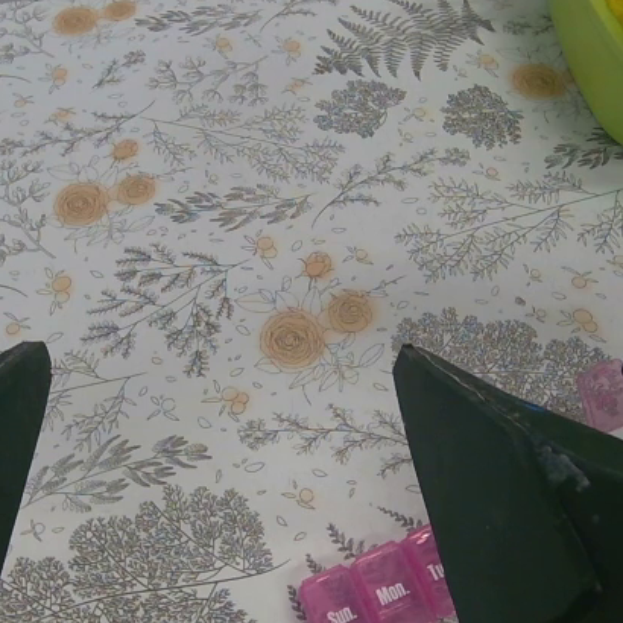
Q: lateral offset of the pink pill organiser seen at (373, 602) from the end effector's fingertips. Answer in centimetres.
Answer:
right: 6.9
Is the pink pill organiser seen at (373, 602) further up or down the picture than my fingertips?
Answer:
down
